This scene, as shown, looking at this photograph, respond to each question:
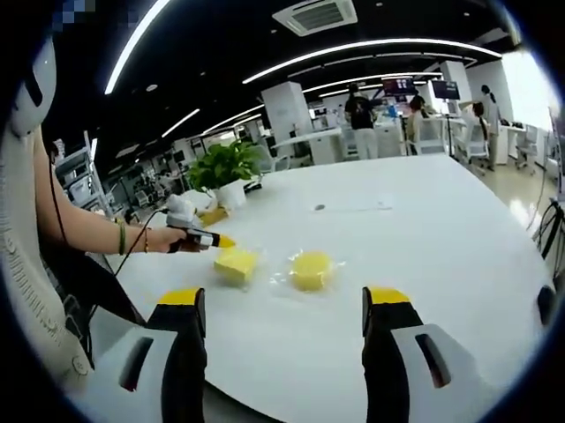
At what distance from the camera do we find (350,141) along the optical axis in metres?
2.875

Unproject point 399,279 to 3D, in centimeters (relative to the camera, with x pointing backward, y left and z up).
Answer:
(-28.4, -21.8, -13.5)

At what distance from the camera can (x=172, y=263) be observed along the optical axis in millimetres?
571

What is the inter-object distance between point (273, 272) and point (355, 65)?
6.394m

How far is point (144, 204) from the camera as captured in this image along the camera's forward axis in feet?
15.796

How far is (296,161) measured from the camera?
173.87 inches

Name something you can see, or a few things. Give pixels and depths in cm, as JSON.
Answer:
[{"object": "round block", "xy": [311, 269], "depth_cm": 34.4}, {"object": "square block", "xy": [236, 263], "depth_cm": 41.9}, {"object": "potted plant", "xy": [225, 169], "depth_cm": 79.3}, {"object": "white table", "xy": [424, 219], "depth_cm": 39.9}]

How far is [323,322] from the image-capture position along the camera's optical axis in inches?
10.44

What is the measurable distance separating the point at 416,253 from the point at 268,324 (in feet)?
1.095

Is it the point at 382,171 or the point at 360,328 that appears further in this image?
the point at 382,171

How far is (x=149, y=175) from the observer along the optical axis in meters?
4.924

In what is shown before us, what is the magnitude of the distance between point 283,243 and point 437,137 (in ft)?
8.251

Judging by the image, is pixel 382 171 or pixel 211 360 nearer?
pixel 211 360

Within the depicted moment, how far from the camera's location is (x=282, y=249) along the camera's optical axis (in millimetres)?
491

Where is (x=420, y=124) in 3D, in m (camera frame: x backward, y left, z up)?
(-1.678, -1.694, 1.038)

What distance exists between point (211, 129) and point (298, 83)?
3.278 metres

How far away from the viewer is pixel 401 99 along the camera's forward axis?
2.466 meters

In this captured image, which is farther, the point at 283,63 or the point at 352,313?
the point at 283,63
